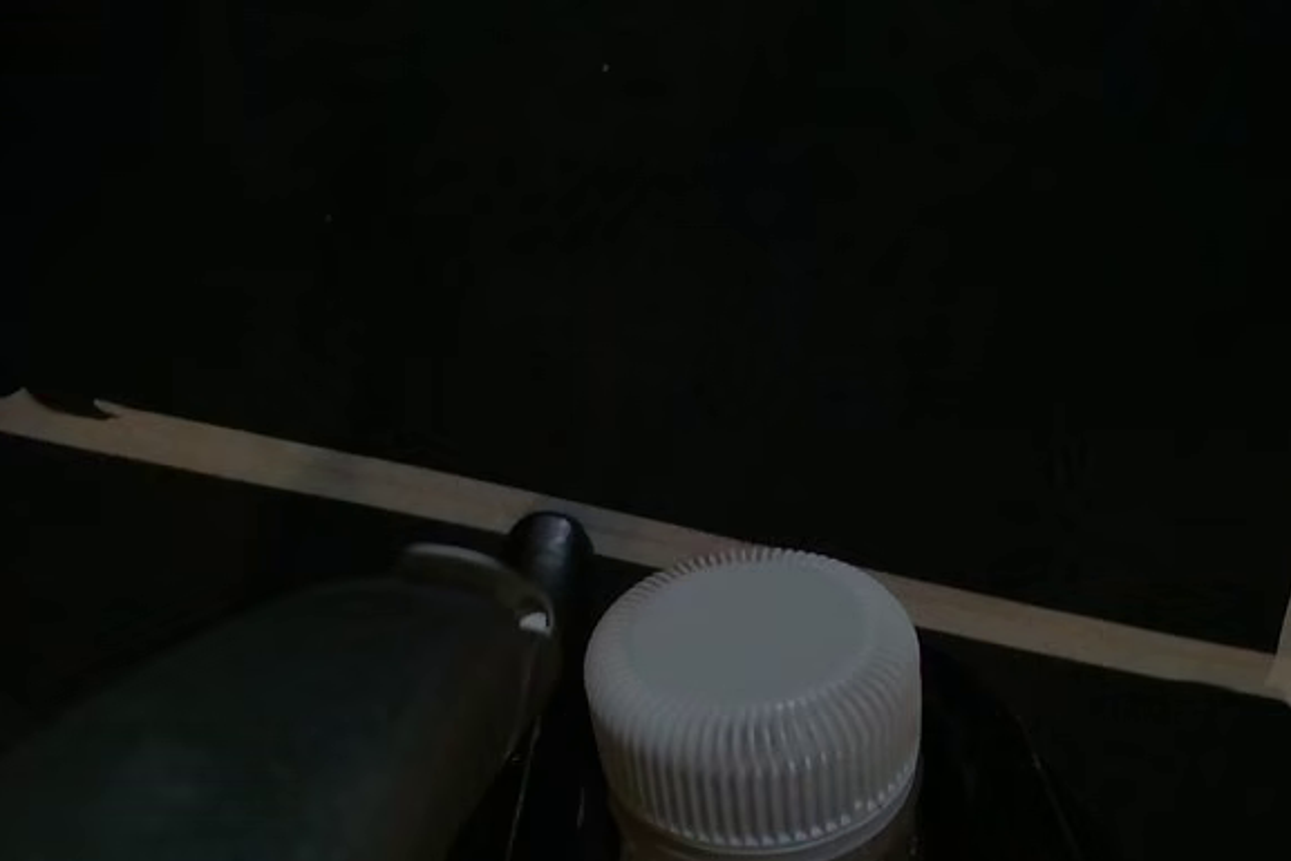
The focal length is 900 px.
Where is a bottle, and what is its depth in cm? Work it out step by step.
Pixel: (755, 761)
Edges: (617, 824), (914, 807)
Size in the image = sqrt((914 - 617)^2 + (824 - 807)^2) = 297 px
Physical size ≈ 2.4 cm
Depth = focal length * physical size / size in the image = 900 * 2.4 / 297 = 7.3 cm
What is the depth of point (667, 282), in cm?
61.3
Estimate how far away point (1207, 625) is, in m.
0.643
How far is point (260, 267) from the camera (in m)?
0.598
